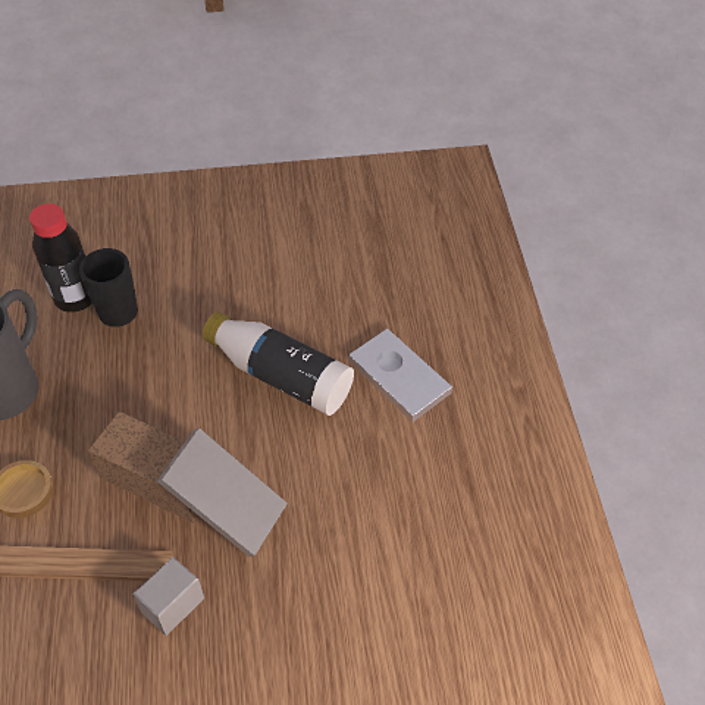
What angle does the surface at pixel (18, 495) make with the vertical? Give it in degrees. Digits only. 90
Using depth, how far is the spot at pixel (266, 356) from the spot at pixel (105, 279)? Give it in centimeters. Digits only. 19.2
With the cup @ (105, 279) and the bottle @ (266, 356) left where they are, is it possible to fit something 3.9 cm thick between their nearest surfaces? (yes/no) yes
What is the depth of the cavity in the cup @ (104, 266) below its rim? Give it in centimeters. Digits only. 6.4
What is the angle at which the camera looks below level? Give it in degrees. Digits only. 53
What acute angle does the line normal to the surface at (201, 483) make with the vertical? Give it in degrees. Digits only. 38
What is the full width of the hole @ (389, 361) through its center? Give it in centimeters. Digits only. 2.5
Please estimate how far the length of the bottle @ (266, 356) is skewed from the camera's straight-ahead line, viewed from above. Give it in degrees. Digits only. 58
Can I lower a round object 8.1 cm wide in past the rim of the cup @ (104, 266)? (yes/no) no
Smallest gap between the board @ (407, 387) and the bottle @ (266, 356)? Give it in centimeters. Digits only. 1.8
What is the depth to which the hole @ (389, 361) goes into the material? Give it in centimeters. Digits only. 0.9
